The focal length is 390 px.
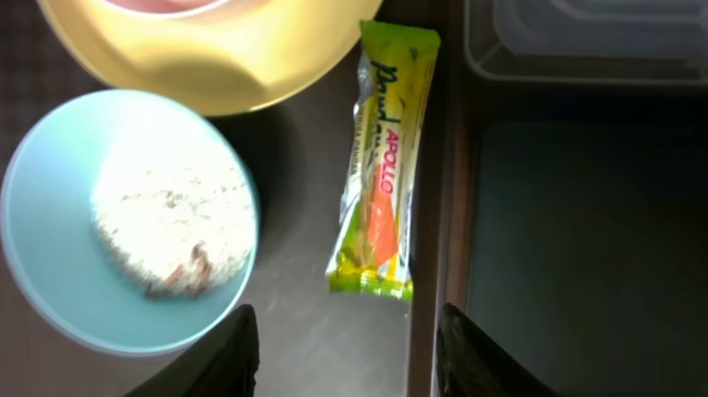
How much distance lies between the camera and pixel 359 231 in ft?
0.62

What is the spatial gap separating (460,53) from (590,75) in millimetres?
61

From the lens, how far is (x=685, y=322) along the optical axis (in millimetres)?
202

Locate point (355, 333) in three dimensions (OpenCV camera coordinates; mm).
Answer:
(1, 75, 215)

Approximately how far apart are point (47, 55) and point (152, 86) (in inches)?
2.77

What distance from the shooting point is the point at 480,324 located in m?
0.21

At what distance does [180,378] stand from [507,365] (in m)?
0.06

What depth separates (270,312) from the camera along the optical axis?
21.7 cm

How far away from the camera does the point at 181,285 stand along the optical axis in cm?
20.9

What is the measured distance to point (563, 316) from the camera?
0.21 metres

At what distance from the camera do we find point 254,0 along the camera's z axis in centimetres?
19.0

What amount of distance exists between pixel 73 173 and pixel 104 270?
54mm

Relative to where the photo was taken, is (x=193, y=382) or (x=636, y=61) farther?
(x=636, y=61)

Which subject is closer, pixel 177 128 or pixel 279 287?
pixel 177 128

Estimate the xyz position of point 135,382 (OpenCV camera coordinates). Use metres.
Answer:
(-0.130, 0.109, 0.226)

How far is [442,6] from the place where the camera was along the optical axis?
0.628 ft

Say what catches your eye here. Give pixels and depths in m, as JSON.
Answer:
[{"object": "blue bowl", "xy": [46, 223], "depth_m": 0.183}, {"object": "loose wrapper", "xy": [380, 163], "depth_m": 0.183}]

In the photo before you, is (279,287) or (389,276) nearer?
(389,276)
